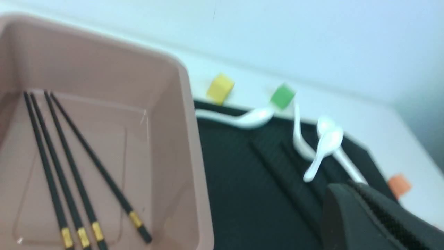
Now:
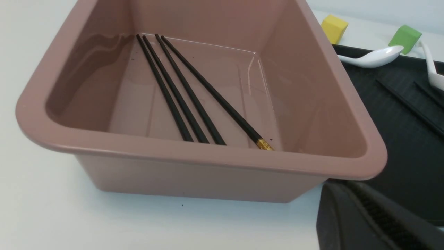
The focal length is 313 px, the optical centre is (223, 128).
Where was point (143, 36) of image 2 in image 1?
[31, 95]
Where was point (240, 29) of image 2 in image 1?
[131, 93]
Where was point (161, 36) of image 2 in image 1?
[50, 93]
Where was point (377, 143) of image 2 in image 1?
[207, 239]
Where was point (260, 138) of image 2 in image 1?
[132, 210]
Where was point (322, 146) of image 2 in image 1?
[175, 228]
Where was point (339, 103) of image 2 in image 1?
[190, 195]
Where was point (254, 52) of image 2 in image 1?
[145, 110]
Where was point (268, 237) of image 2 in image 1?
out of view
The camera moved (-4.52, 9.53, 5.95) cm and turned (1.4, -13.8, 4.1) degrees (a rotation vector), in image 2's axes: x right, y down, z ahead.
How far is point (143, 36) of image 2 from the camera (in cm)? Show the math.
Match in image 1: (31, 95)
Lens distortion: small
Without the rotation = (31, 95) rotated by (-1.4, 13.8, -4.1) degrees = (122, 116)
Shift in y = 116 - 36 = 80 px
Pixels from centre = 116 - 128 = -12 px
Depth = (focal length * move down - pixels from centre * move ahead) / shift = (313 * 9.53 - (-12) * 5.95) / 80 = (2982.89 - (-71.4)) / 80 = 3054.29 / 80 = 38.2 cm
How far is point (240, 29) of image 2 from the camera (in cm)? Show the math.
Match in image 1: (131, 93)
Lens distortion: small
Without the rotation = (131, 93) rotated by (-1.4, 13.8, -4.1) degrees = (207, 106)
Shift in y = 106 - 29 = 77 px
Pixels from centre = 106 - 128 = -22 px
Depth = (focal length * move down - pixels from centre * move ahead) / shift = (313 * 9.53 - (-22) * 5.95) / 77 = (2982.89 - (-130.9)) / 77 = 3113.79 / 77 = 40.4 cm
